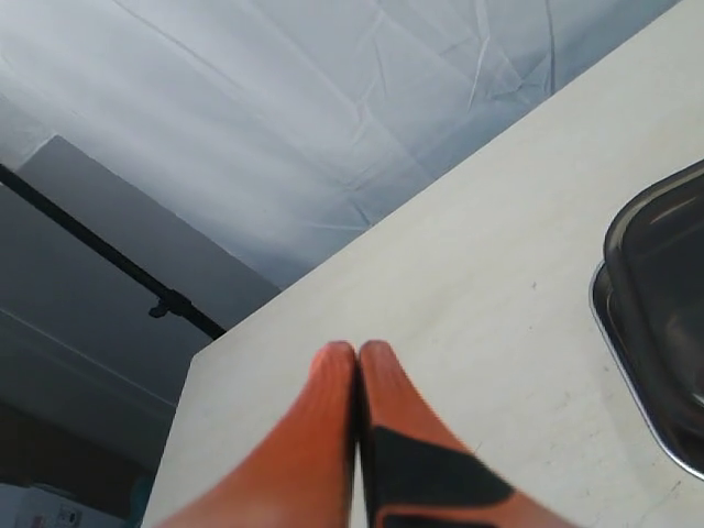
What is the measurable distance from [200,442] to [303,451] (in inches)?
24.31

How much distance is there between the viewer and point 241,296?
2.832 feet

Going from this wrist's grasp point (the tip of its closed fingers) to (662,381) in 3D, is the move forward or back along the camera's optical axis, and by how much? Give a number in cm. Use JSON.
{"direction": "forward", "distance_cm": 14.2}

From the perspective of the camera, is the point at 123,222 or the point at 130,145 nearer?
the point at 130,145

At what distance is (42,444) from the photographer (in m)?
1.241

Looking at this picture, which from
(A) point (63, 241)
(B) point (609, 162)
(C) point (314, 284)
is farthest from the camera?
(A) point (63, 241)

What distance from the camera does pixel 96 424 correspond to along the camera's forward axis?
128.9 cm

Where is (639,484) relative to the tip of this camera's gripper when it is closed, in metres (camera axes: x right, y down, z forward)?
(0.153, 0.100, 0.173)

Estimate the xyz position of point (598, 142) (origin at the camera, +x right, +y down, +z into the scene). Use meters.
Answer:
(0.225, -0.088, 0.495)

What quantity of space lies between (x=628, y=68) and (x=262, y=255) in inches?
20.71

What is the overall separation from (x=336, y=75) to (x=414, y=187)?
0.187 metres

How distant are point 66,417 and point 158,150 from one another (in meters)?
0.879

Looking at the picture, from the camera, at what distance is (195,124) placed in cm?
67.5

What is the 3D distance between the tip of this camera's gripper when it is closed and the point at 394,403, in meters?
0.032

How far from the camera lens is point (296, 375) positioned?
583 mm

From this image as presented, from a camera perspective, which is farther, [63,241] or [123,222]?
[63,241]

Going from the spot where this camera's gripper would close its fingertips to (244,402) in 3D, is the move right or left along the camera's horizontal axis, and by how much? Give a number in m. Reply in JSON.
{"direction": "left", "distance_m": 0.123}

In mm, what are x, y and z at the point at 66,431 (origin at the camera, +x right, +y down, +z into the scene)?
(-671, 455, 1292)

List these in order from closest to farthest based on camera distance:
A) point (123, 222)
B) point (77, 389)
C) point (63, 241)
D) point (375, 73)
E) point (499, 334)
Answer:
1. point (499, 334)
2. point (375, 73)
3. point (123, 222)
4. point (63, 241)
5. point (77, 389)

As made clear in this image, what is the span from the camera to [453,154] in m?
0.706

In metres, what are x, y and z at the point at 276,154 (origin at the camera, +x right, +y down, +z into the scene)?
(-0.097, -0.110, 0.704)

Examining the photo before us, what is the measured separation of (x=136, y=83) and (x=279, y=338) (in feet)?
1.137

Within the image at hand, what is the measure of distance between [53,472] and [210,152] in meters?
0.959

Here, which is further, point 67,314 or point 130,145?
point 67,314

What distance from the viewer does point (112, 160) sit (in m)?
0.704

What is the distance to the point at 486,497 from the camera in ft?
0.207

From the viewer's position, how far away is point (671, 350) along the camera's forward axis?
31.1 centimetres
